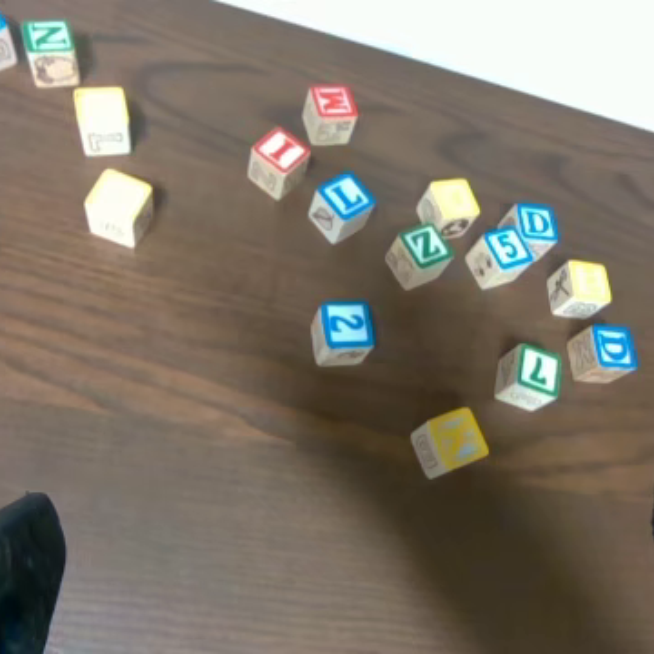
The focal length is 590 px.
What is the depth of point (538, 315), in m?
0.43
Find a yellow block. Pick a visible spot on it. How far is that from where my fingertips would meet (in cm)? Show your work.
Where the fingertips would meet: at (347, 540), depth ≈ 9.5 cm
Yellow block: at (449, 440), depth ≈ 34.1 cm
Ahead = object depth − fingertip depth = 34.1 − 9.5 = 24.6 cm
Right of the fingertips ≈ 5.8 cm
Down from the fingertips ≈ 3.2 cm
Distance = √(ahead² + right² + down²) = √(24.6² + 5.8² + 3.2²) = 25.5 cm
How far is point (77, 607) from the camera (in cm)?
28.7
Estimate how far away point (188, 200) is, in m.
0.40
